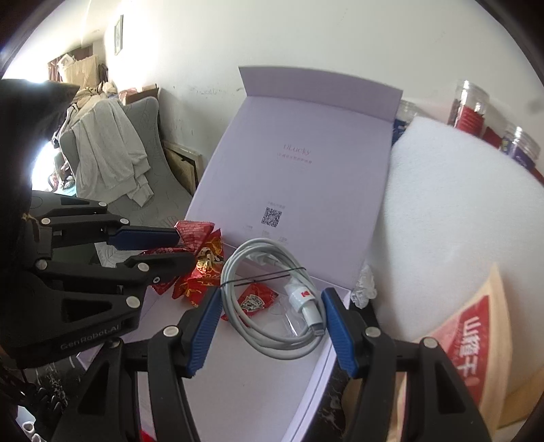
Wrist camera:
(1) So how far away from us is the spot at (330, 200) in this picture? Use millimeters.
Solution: 219 mm
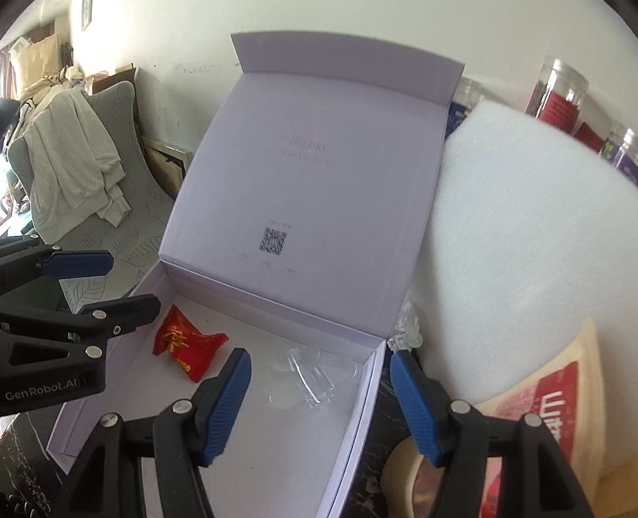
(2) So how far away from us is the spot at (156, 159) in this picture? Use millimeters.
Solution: 790 mm
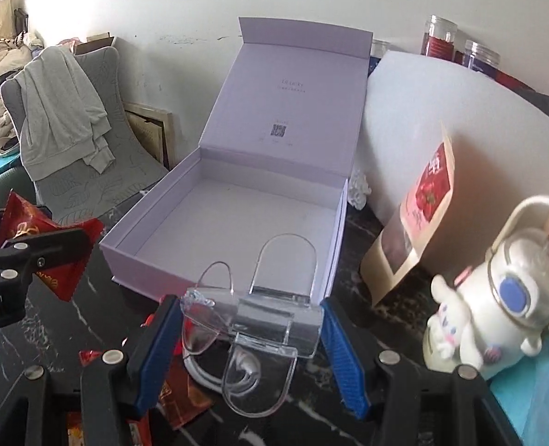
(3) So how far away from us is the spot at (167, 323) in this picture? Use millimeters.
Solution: 92 mm
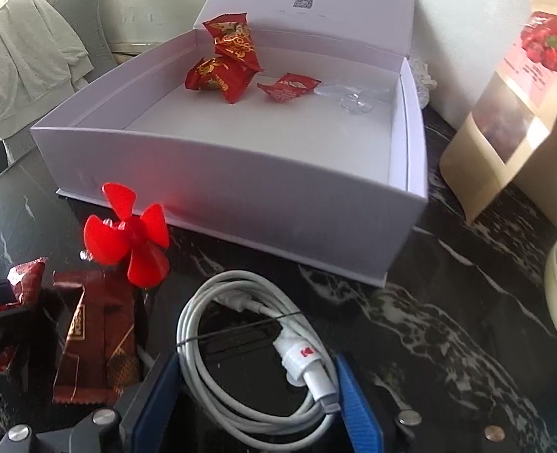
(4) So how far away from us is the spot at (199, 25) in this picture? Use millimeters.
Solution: 280 mm
